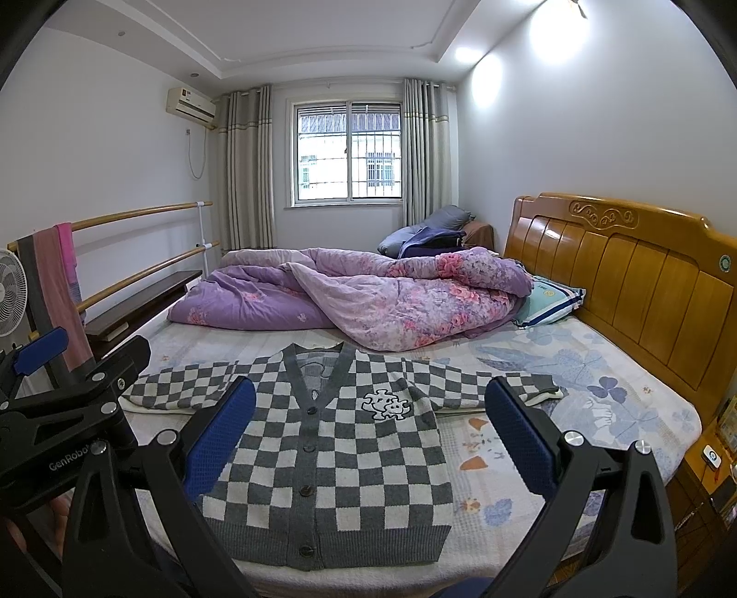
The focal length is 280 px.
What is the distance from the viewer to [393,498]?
427 millimetres

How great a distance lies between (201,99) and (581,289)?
3908mm

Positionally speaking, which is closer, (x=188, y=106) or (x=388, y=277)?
(x=388, y=277)

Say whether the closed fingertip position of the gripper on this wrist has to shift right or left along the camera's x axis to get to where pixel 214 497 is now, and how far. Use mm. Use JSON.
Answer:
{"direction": "left", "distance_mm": 296}

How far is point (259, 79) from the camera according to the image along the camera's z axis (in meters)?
2.45

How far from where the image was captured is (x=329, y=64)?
2359 millimetres

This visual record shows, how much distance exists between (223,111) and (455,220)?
3.22 meters

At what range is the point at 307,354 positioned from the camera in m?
0.87

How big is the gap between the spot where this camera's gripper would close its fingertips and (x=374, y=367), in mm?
723

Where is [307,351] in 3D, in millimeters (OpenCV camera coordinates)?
(-201, 167, 908)

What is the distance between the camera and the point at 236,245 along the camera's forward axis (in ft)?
10.65

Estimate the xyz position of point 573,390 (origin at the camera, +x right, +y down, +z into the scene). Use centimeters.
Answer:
(62.5, 27.7, 67.0)

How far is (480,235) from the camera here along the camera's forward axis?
244.4 cm

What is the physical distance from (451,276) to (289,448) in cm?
89.2

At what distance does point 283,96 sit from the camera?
111.78 inches

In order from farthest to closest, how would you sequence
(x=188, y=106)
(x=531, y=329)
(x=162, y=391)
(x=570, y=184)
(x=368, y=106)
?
(x=368, y=106)
(x=188, y=106)
(x=570, y=184)
(x=531, y=329)
(x=162, y=391)

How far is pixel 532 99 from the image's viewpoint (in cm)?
143.1

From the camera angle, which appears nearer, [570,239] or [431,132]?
[570,239]

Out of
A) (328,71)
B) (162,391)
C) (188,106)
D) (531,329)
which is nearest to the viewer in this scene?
(162,391)

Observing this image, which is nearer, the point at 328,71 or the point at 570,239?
the point at 570,239

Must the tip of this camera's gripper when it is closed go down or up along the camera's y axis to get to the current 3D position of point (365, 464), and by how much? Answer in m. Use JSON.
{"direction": "down", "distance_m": 0.295}

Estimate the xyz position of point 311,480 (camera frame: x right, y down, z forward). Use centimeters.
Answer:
(-11.1, 34.8, 45.8)

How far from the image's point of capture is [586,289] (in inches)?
41.33

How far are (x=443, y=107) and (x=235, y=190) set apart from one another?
9.304 feet

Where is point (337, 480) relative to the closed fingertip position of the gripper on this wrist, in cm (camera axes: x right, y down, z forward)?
(-6.0, 31.0, 33.6)

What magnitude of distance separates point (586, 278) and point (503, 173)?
149.7 cm

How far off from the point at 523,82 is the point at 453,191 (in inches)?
74.35
